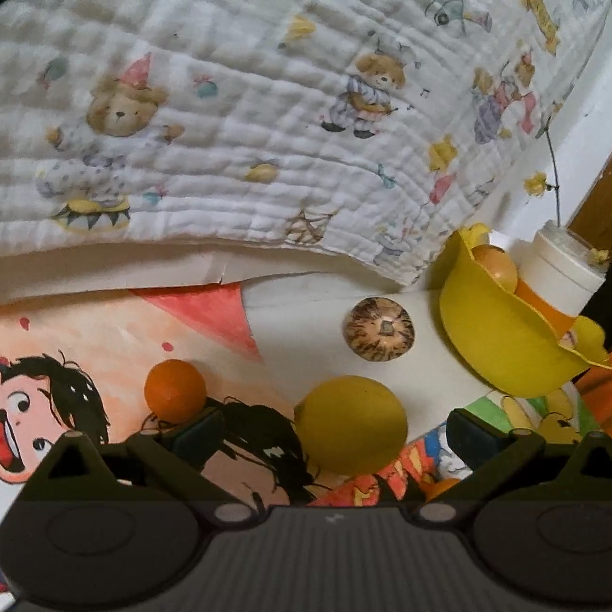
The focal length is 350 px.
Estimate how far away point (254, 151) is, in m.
0.15
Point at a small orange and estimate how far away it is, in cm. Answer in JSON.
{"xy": [174, 391], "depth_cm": 15.8}
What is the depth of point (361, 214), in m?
0.22
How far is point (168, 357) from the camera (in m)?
0.19
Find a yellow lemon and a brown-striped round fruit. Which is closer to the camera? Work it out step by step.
Yellow lemon: pixel (351, 426), depth ~ 16.8 cm
Brown-striped round fruit: pixel (379, 337), depth ~ 25.5 cm
Compare the depths: 16.8 < 25.5
Closer to the camera: yellow lemon
